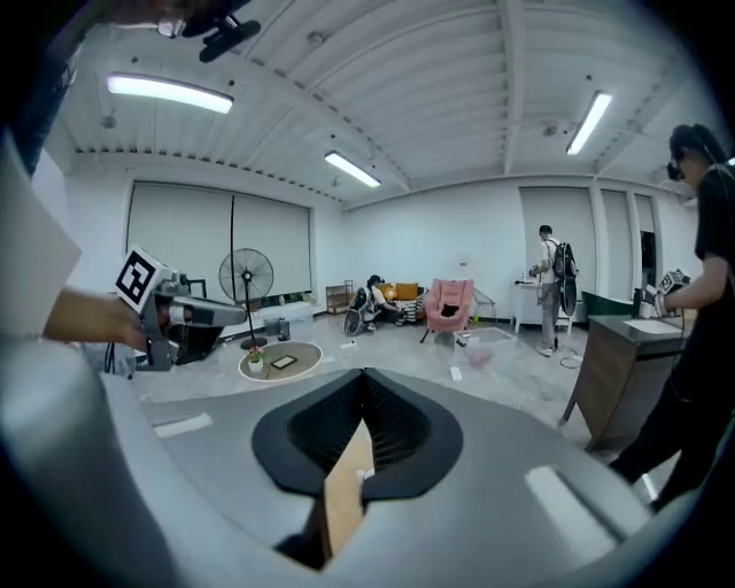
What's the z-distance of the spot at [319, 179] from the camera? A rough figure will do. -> Around 3.2 metres
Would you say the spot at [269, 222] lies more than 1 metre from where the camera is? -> Yep
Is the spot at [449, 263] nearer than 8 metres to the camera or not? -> Yep
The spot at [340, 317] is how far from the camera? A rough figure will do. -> Around 4.0 metres
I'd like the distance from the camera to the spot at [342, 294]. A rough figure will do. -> Around 4.7 metres
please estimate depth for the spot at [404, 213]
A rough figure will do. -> Around 3.7 metres
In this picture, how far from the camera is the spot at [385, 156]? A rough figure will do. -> Around 2.4 metres
